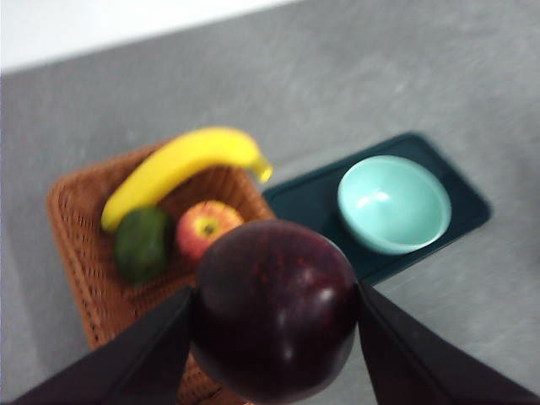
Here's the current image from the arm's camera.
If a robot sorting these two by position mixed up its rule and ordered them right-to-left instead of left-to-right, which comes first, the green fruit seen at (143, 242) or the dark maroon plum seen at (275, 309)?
the dark maroon plum
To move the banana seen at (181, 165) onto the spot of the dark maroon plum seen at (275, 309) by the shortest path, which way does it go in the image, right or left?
right
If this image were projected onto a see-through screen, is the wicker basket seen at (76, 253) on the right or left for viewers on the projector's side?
left
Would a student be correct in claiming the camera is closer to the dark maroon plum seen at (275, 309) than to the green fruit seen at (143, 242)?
yes
